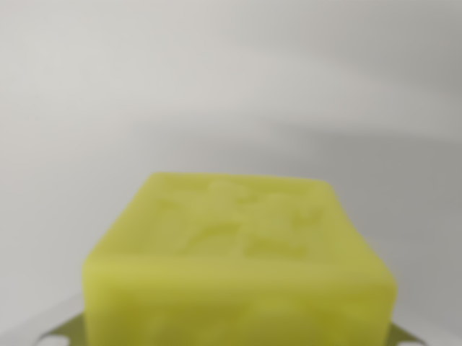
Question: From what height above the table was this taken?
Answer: 19.4 cm

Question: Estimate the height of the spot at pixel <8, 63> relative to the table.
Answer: 0.0 cm

